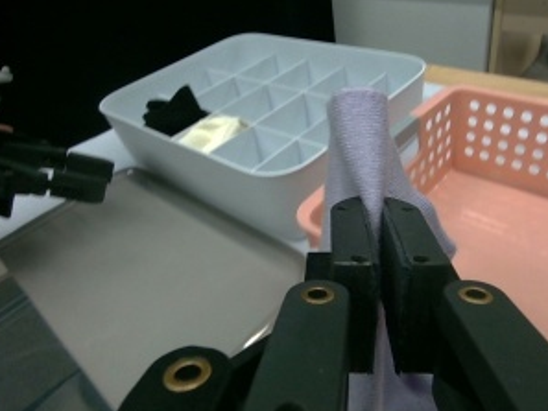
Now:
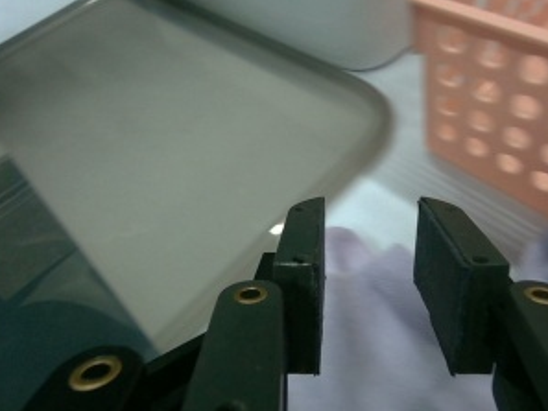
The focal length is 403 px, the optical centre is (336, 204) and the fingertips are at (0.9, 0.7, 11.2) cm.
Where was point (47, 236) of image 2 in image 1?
[45, 348]
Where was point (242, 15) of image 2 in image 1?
[213, 199]
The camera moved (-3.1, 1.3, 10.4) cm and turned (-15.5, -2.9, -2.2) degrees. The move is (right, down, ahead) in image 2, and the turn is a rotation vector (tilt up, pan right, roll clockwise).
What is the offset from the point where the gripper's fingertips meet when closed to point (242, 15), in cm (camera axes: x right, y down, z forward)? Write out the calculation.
In image 1: (213, 199)
Lens distortion: small
Without the rotation = (213, 199) rotated by (15.5, 2.9, 2.2) degrees = (233, 83)
Shift in y = 83 - 15 = 68 px
Pixels from centre = 83 - 204 = -121 px
Depth = (focal length * move down - pixels from centre * move ahead) / shift = (403 * 1.3 - (-121) * 10.4) / 68 = (523.9 - (-1258.4)) / 68 = 1782.3 / 68 = 26.2 cm
Right of the camera = (x - centre x) * depth / focal length = (242 - 336) * 26.2 / 403 = -6.1 cm
Down from the camera = (y - centre y) * depth / focal length = (15 - 204) * 26.2 / 403 = -12.3 cm
From the fingertips = (right, down, depth) - fingertips = (-6.1, -12.3, 26.2) - (0.9, 0.7, 11.2) = (-7.0, -13.0, 15.0) cm
If I closed now, would that point be between the fingertips? no
